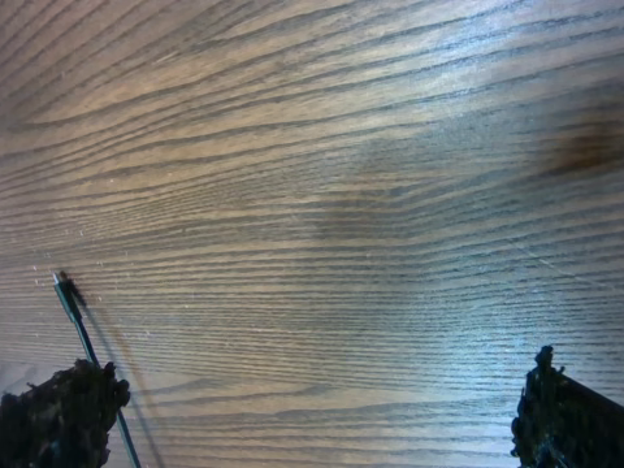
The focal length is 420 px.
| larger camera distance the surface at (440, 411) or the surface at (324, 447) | the surface at (324, 447) |
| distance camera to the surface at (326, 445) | 22.0 cm |
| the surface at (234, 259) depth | 20.3 cm |
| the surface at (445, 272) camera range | 15.9 cm |
